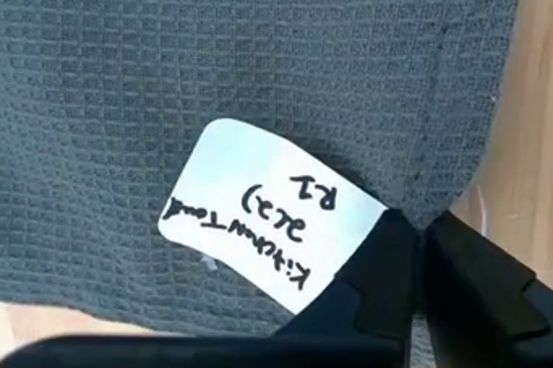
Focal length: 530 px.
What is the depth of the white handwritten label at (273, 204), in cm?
12.3
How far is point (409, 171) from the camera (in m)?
0.11
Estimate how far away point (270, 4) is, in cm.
11.1
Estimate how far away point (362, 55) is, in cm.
10.8
